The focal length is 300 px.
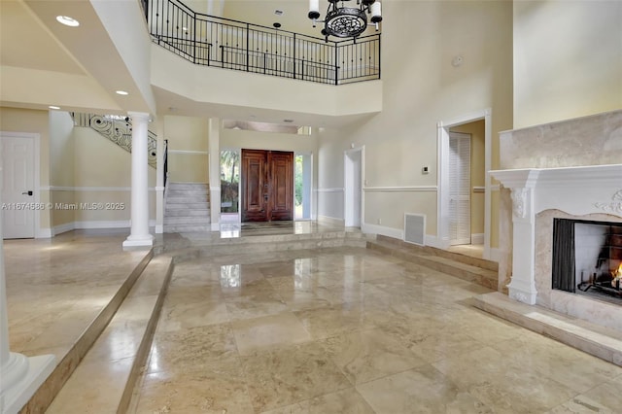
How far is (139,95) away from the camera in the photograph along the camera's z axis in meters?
4.12

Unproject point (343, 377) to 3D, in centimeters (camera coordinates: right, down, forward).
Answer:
(22, 115, 202)

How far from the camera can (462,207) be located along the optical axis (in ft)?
18.1

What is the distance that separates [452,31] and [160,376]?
6.09 m

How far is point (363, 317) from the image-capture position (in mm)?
2979

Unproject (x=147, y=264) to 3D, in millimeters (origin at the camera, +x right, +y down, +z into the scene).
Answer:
(-2424, 856, 4414)

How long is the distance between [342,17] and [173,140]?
7671 mm

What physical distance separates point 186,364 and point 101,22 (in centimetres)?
267

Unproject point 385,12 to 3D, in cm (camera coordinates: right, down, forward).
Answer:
(163, -427, 654)

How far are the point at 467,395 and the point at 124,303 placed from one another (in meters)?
3.02

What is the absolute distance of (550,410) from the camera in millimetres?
1735

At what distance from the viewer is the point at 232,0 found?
793 cm

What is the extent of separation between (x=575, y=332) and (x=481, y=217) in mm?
3495

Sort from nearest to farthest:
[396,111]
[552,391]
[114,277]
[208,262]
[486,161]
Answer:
[552,391], [114,277], [486,161], [208,262], [396,111]

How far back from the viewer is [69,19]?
7.39 ft

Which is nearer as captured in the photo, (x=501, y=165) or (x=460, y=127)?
(x=501, y=165)

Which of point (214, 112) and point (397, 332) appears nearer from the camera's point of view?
point (397, 332)

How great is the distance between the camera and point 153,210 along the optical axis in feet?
25.2

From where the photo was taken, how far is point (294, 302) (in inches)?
132

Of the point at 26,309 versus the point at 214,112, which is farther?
the point at 214,112

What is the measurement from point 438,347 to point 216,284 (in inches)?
110

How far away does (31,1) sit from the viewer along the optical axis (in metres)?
2.01

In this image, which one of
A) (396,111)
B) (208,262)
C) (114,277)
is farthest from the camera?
(396,111)
